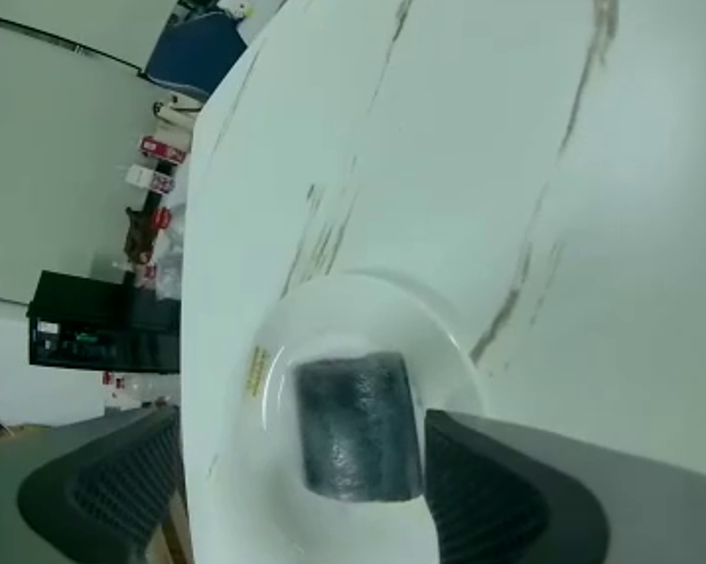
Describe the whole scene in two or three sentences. A shiny dark grey-blue block sits on a round white plate, between two dark ridged gripper fingers. The plate rests on a white tabletop with brown marble-like streaks. Beyond the table's edge on the left are a black box-like object, some red and white packages and other clutter near a pale wall.
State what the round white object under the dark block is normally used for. Serving or holding food
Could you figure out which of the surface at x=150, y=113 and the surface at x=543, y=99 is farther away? The surface at x=150, y=113
